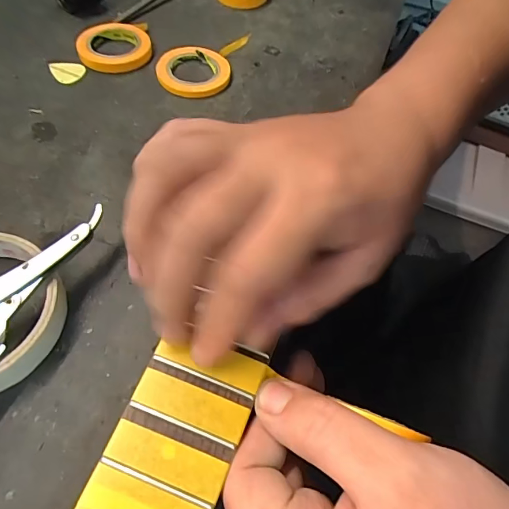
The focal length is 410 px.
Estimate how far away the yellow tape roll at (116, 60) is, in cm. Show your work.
Edge pixels: (75, 48), (152, 48)
True size ≈ 6.4 cm
Apparent size = 152 − 75 = 77 px
Distance = focal length × true size / apparent size = 410 × 6.4 / 77 = 34.1 cm
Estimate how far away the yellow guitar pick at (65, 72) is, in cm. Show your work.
Edge pixels: (49, 69), (86, 70)
True size ≈ 3.0 cm
Apparent size = √((86 − 49)² + (70 − 69)²) = 37 px
Distance = focal length × true size / apparent size = 410 × 3.0 / 37 = 33.2 cm
